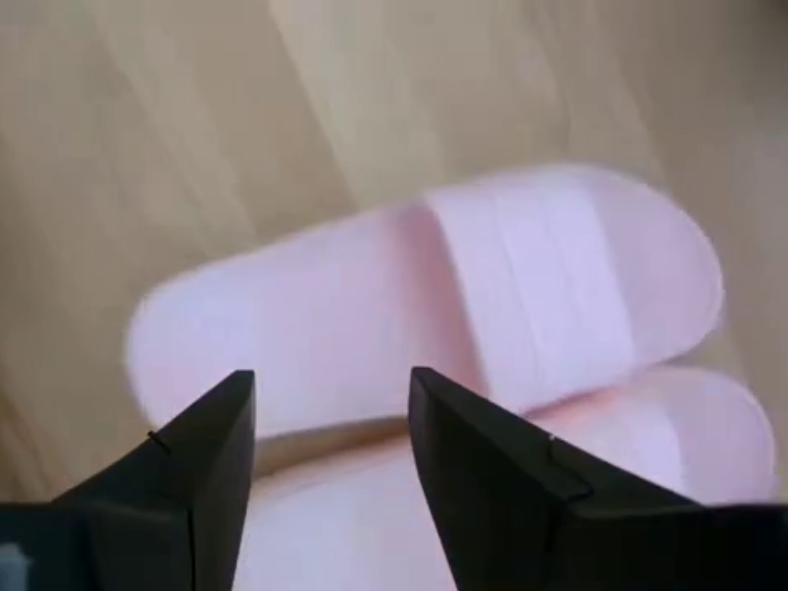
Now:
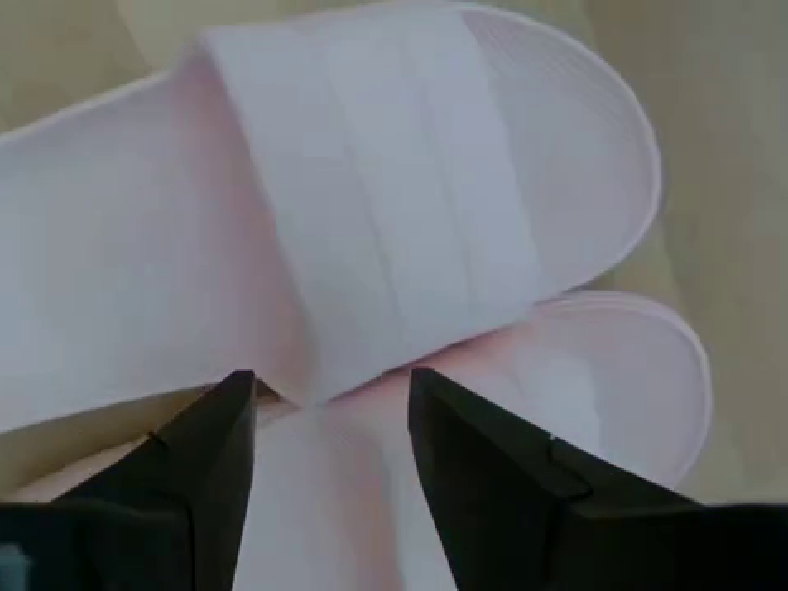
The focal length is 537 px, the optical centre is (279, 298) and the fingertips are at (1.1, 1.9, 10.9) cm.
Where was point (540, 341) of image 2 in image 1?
[638, 401]
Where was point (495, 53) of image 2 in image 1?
[603, 202]
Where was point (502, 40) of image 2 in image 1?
[605, 194]
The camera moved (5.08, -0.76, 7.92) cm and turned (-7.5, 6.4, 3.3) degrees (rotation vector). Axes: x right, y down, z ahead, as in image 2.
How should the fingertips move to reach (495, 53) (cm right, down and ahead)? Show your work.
Match in image 1: (603, 202)
Lens distortion: small
Without the rotation = (603, 202) rotated by (7.5, -6.4, -3.3) degrees = (527, 119)
Parallax in y = 119 - 53 = 66 px
Pixels from centre = 119 - 298 = -179 px
Depth = (focal length × move down - pixels from centre × move ahead) / parallax = (537 × (-0.76) - (-179) × 7.92) / 66 = (-408.12 - (-1417.68)) / 66 = 1009.56 / 66 = 15.3 cm
Right of the camera = (x - centre x) × depth / focal length = (495 - 279) × 15.3 / 537 = 6.2 cm
Down from the camera = (y - centre y) × depth / focal length = (53 - 298) × 15.3 / 537 = -7.0 cm
From the fingertips = (right, down, depth) - fingertips = (6.2, -7.0, 15.3) - (1.1, 1.9, 10.9) = (5.1, -8.9, 4.4) cm
Between the fingers? no
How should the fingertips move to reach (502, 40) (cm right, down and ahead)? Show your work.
Match in image 1: (605, 194)
Lens distortion: small
Without the rotation = (605, 194) rotated by (7.5, -6.4, -3.3) degrees = (529, 110)
Parallax in y = 110 - 40 = 70 px
Pixels from centre = 110 - 298 = -188 px
Depth = (focal length × move down - pixels from centre × move ahead) / parallax = (537 × (-0.76) - (-188) × 7.92) / 70 = (-408.12 - (-1488.96)) / 70 = 1080.84 / 70 = 15.4 cm
Right of the camera = (x - centre x) × depth / focal length = (502 - 279) × 15.4 / 537 = 6.4 cm
Down from the camera = (y - centre y) × depth / focal length = (40 - 298) × 15.4 / 537 = -7.4 cm
From the fingertips = (right, down, depth) - fingertips = (6.4, -7.4, 15.4) - (1.1, 1.9, 10.9) = (5.3, -9.3, 4.5) cm
Between the fingers? no
